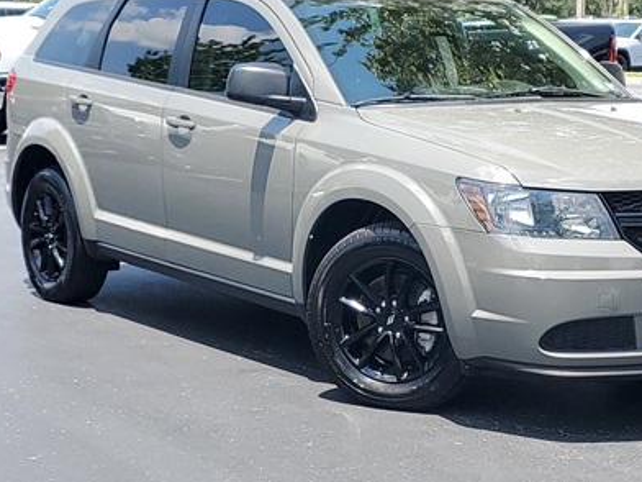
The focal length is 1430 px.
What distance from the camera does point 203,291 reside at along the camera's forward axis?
858 cm

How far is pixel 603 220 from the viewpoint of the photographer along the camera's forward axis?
5336 millimetres

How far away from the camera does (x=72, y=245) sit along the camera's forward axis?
793 centimetres

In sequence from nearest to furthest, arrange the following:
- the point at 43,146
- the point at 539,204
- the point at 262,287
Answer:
the point at 539,204, the point at 262,287, the point at 43,146

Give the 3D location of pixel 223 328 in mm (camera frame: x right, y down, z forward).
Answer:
(-510, 459, 7530)

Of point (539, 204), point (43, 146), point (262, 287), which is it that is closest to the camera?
point (539, 204)

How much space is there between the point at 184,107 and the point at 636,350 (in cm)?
269

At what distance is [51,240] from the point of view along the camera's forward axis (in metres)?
8.22

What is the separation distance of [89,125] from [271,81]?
178cm

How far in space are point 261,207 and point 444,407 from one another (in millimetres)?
1279

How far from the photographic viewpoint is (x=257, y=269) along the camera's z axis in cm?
654

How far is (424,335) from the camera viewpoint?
19.1ft

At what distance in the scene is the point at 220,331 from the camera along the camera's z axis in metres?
7.45

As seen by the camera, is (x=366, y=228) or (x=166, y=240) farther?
(x=166, y=240)

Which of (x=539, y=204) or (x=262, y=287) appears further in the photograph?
(x=262, y=287)

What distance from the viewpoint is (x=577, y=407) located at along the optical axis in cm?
598

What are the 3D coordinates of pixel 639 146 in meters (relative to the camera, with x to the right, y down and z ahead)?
(1.30, -0.38, 5.76)

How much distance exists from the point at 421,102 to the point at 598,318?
1.49 metres

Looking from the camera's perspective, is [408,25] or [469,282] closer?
[469,282]

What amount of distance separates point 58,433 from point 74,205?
2.41 m

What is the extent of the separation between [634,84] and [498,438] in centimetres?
2816

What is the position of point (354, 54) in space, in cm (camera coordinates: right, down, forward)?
(15, -85, 652)

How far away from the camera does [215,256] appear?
6796 mm
